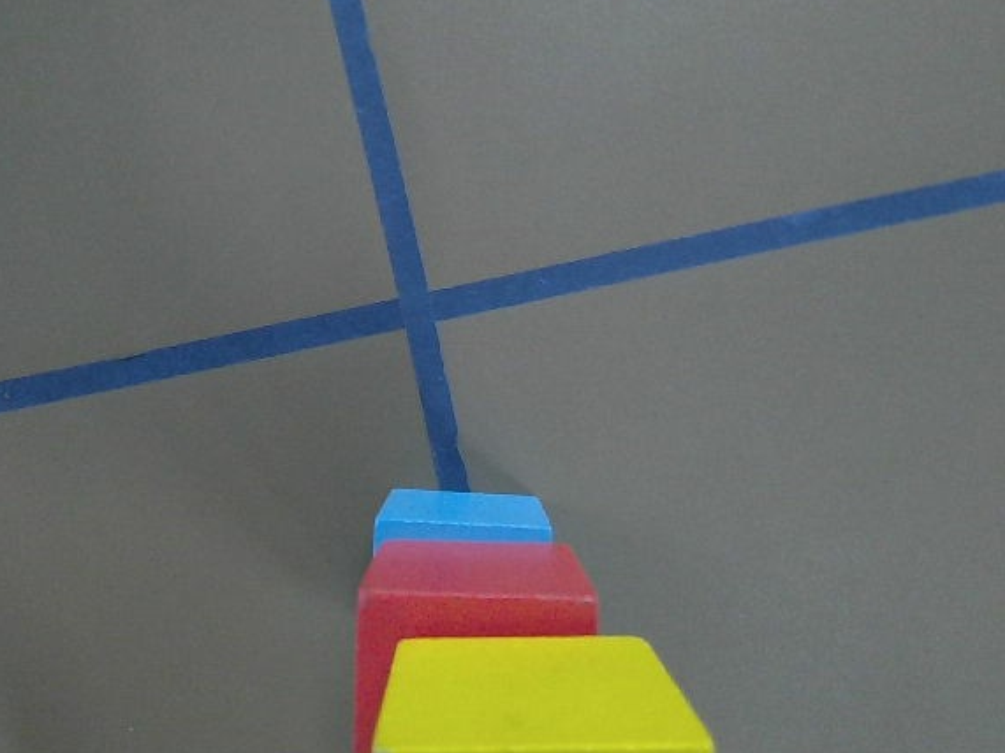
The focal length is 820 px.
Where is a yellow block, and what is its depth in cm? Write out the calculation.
Location: (497, 727)
Opposite edges: (379, 726), (703, 726)
Size in pixels = 703 - 379 = 324 px
Physical size ≈ 5.2 cm
Distance = focal length · physical size / size in pixels = 820 · 5.2 / 324 = 13.2 cm
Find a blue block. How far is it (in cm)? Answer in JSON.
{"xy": [414, 516], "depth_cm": 22.7}
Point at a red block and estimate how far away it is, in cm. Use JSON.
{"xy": [426, 588], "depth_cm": 18.4}
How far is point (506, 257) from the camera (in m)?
0.264
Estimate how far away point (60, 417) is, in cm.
26.8
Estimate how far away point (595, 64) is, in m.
0.261
